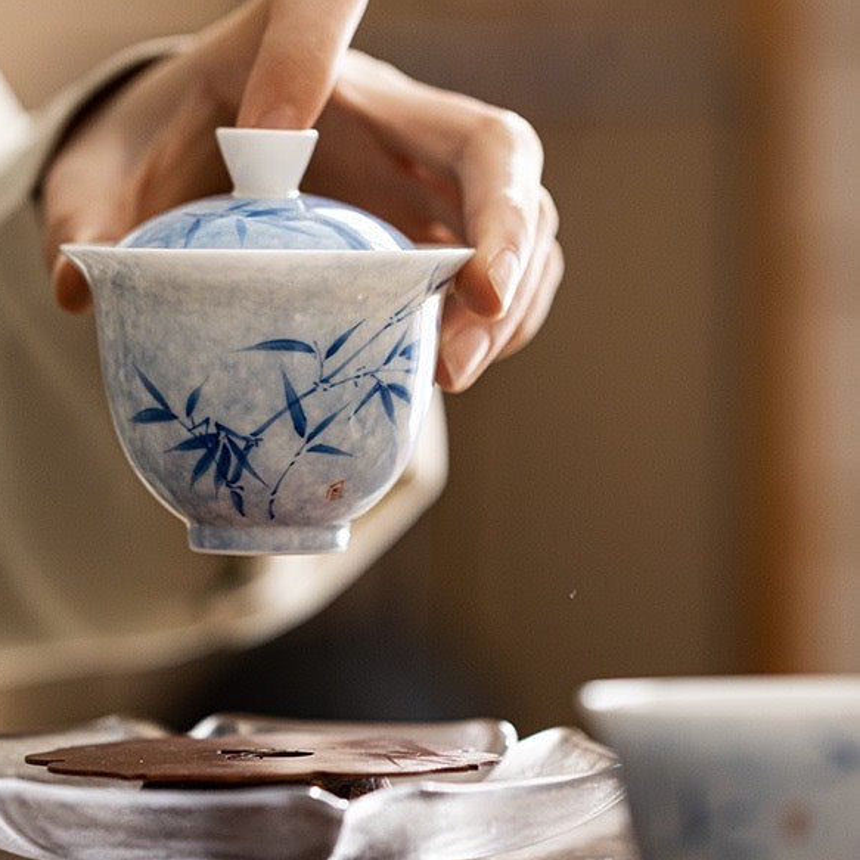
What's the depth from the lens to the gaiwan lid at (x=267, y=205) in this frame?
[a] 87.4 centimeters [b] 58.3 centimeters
[a] 87.4 centimeters
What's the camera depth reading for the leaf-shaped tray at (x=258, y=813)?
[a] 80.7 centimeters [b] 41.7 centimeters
[a] 80.7 centimeters
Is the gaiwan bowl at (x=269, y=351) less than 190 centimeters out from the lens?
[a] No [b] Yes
[b] Yes
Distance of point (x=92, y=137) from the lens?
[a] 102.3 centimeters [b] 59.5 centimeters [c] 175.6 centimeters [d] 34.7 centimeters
[a] 102.3 centimeters
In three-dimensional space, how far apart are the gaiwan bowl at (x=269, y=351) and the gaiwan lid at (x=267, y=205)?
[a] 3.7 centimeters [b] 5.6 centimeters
[a] 3.7 centimeters
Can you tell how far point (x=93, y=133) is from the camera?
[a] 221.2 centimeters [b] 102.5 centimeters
[b] 102.5 centimeters
